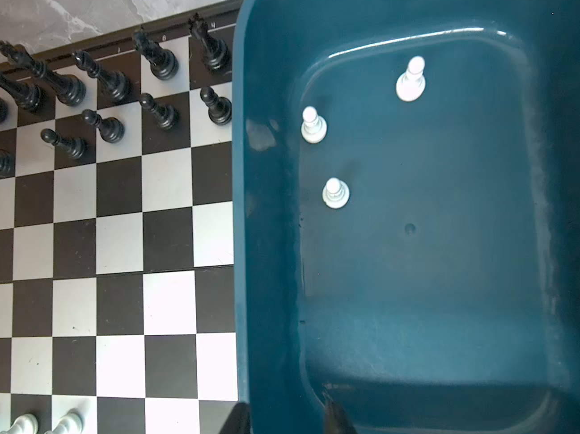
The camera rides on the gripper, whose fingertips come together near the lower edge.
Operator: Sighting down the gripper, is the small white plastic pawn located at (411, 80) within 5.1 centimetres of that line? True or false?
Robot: false
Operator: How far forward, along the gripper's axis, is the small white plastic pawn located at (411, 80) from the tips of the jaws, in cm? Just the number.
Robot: 12.8
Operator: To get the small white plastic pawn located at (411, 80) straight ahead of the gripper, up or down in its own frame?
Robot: up
